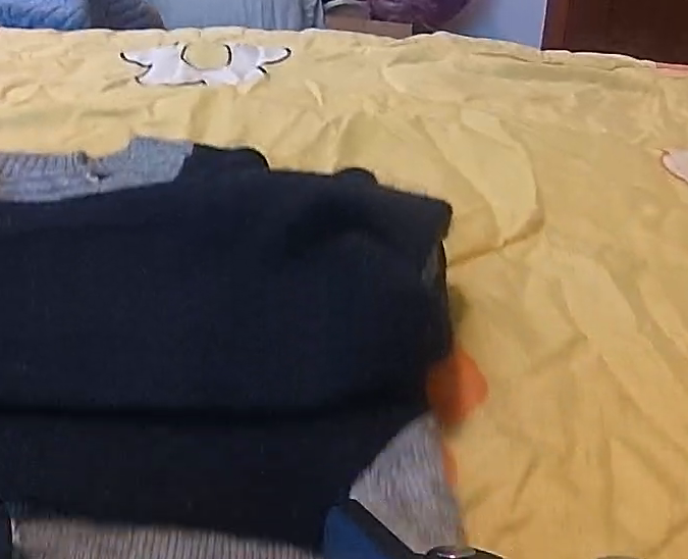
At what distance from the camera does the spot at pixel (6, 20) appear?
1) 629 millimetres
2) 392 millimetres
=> 1
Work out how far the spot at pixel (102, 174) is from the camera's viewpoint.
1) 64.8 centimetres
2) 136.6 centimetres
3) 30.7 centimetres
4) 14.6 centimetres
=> 3
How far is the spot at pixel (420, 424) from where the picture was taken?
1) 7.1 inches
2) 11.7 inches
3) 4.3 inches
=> 1
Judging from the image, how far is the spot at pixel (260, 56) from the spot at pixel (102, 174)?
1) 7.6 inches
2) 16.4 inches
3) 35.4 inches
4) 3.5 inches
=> 1
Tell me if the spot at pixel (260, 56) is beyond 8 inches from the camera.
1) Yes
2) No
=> 1
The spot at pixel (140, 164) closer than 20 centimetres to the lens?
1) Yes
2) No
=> 2
